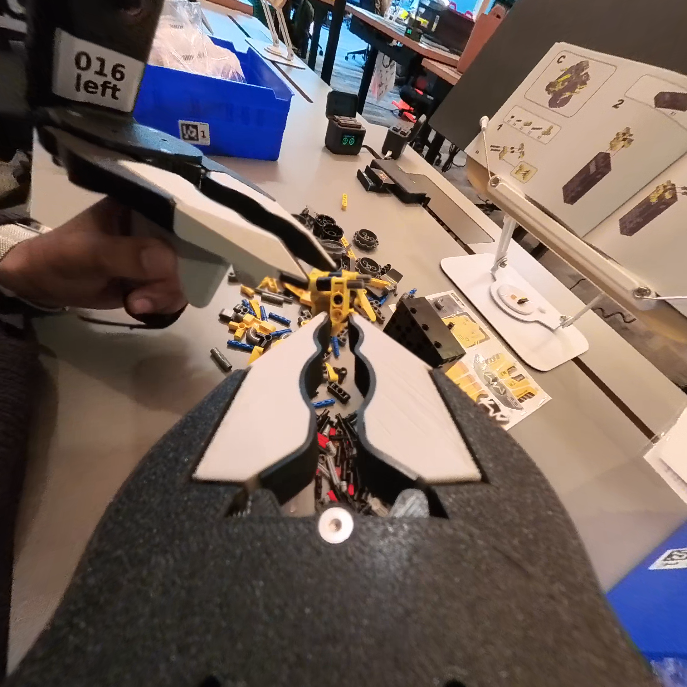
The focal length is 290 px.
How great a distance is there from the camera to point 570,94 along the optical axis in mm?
302

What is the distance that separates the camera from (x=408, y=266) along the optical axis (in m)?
0.440

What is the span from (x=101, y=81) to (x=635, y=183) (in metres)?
0.419

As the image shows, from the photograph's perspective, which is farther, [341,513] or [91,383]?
[91,383]

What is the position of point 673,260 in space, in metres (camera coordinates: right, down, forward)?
(0.292, -0.073, 0.255)

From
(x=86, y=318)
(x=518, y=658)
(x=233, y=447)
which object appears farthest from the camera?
(x=86, y=318)

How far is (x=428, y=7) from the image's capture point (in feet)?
7.514

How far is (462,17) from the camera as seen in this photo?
230.5cm

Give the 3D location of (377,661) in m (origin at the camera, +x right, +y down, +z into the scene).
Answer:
(0.005, 0.042, 0.038)

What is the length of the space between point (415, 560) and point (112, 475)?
223mm

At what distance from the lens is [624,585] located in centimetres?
23.2

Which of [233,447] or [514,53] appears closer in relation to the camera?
[233,447]

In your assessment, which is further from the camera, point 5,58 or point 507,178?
point 5,58

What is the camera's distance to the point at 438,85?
2.041 meters

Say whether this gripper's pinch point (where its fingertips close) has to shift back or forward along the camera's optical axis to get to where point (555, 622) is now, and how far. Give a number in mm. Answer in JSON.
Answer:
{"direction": "back", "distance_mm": 111}

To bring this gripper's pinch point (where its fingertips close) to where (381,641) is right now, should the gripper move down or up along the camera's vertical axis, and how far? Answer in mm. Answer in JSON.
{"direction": "down", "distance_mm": 56}

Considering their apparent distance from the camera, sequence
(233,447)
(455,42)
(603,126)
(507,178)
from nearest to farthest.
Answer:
(233,447) < (603,126) < (507,178) < (455,42)

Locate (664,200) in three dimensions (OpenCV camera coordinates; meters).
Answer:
(0.286, -0.127, 0.256)

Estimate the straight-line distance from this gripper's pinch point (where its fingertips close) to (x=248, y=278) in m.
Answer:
0.085

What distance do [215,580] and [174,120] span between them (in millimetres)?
547

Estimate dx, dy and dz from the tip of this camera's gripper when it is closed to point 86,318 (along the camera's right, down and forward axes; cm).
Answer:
(-21.9, -0.7, 9.3)

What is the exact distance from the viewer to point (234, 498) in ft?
0.197

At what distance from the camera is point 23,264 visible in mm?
177

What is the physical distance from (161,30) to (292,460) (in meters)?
0.634

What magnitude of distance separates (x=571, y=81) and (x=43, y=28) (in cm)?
43.3

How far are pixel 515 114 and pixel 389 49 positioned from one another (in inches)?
102.39

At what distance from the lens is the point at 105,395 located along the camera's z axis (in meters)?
0.216
